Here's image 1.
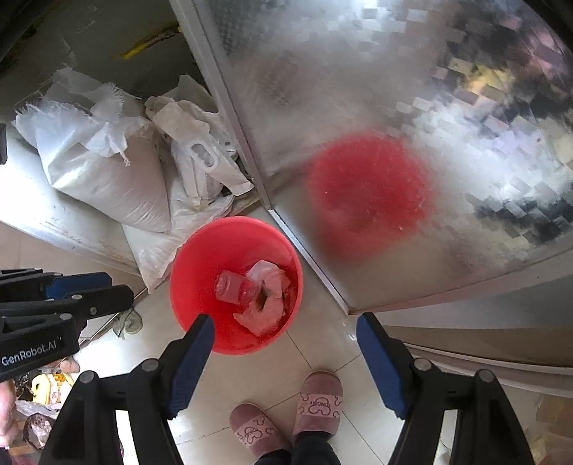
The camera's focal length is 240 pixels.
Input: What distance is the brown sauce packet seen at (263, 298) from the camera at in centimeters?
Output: 50.9
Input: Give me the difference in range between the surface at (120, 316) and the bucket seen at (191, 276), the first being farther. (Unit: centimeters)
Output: 17.5
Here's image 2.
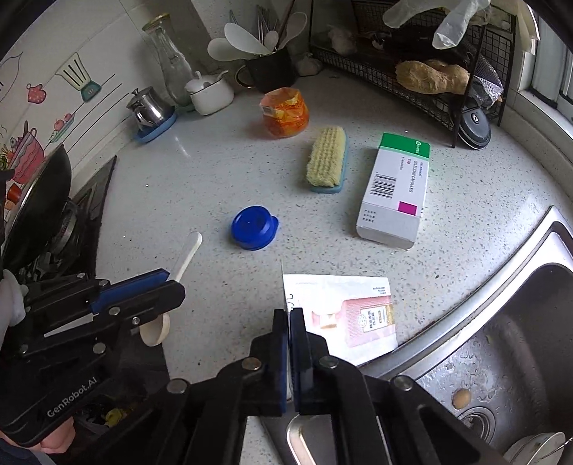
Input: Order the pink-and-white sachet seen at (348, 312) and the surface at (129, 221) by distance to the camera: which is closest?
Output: pink-and-white sachet seen at (348, 312)
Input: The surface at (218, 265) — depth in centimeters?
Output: 23.4
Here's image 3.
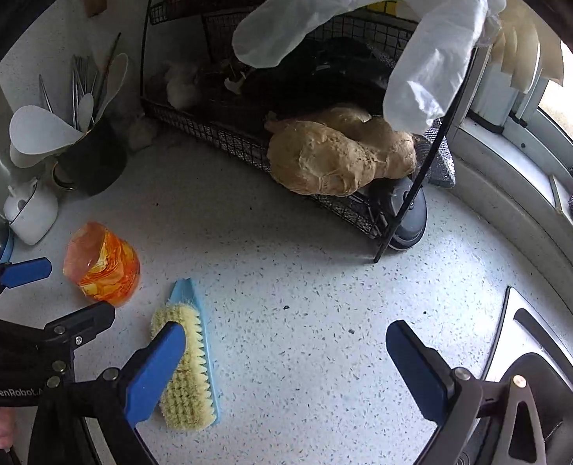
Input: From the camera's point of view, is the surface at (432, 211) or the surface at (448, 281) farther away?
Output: surface at (432, 211)
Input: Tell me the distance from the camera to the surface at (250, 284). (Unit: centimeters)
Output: 17.2
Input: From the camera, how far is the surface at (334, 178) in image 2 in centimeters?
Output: 22.6
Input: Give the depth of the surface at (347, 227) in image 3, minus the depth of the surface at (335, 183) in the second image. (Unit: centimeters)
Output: -3.3
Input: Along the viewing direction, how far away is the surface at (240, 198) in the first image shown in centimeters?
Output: 53.8
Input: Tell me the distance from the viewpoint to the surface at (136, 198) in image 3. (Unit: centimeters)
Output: 22.6
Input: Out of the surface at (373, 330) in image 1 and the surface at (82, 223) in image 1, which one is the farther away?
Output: surface at (82, 223) in image 1
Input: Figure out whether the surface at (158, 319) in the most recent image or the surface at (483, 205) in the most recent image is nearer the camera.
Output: surface at (158, 319) in the most recent image
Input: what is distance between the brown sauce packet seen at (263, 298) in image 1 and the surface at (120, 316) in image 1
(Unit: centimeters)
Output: 48.7
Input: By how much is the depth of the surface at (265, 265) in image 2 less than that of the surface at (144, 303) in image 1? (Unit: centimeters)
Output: 37.2
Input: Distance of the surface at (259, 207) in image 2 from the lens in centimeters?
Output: 23.3
